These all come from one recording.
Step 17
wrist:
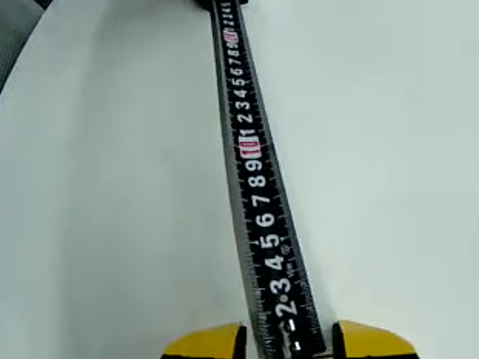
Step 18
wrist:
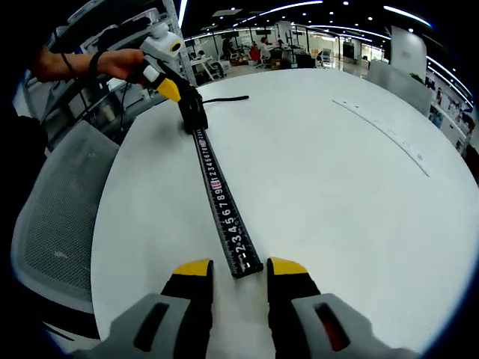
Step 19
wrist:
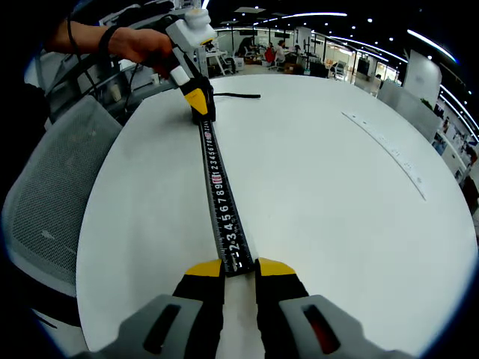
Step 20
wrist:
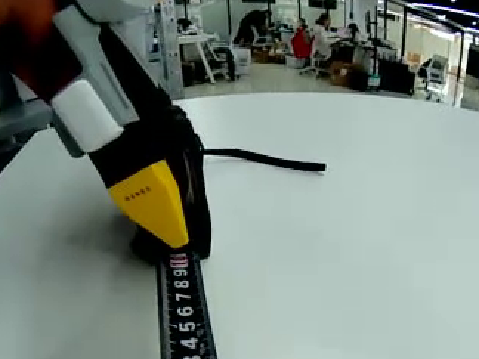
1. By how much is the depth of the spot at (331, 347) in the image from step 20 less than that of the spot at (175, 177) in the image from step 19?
2.3 in.
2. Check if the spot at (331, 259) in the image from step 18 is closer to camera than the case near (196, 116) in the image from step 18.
Yes.
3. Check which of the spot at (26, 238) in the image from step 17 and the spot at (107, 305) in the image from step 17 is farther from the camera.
The spot at (26, 238) in the image from step 17.
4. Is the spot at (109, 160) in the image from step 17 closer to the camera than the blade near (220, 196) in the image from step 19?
No.
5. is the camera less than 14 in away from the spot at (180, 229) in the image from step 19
Yes.
